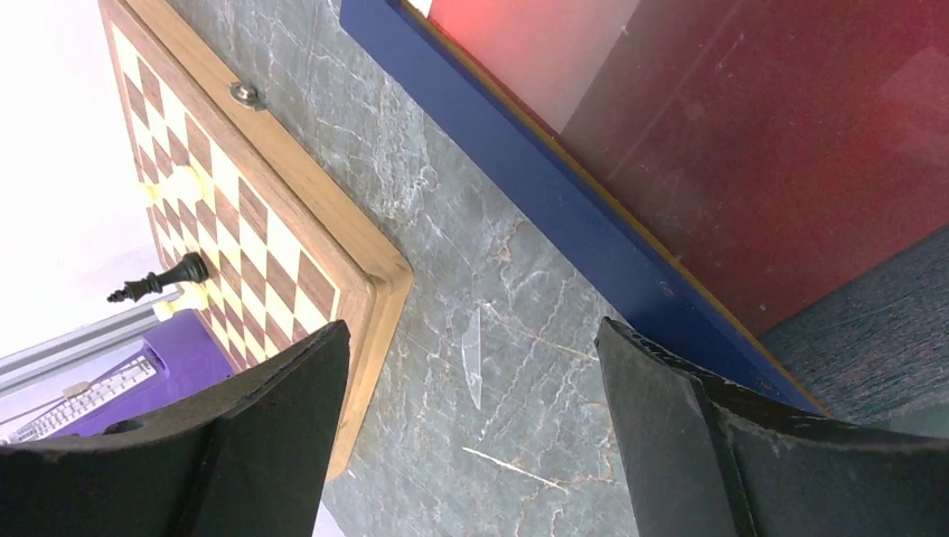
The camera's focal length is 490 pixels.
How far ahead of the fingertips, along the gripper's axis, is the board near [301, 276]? Close to 81 mm.
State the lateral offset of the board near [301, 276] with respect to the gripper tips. Around 94 mm to the left.
